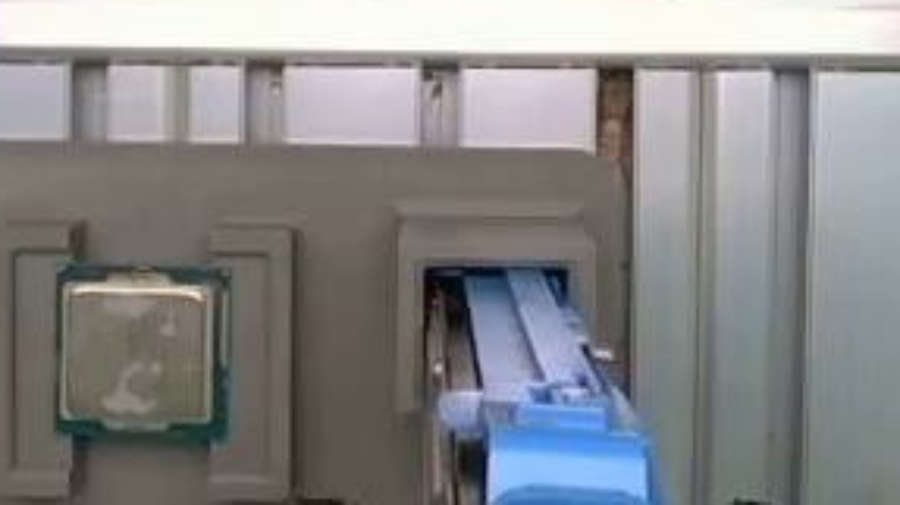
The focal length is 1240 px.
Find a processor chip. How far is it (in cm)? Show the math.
Pixel: (139, 324)
Endpoints: (140, 433), (145, 267)
Span in pixels = sqrt((145 - 140)^2 + (433 - 267)^2) = 166 px
True span ≈ 3.6 cm
Depth = focal length * true span / span in pixels = 1240 * 3.6 / 166 = 26.9 cm
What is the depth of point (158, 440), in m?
0.27
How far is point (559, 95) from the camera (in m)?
0.28
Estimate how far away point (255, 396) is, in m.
0.27
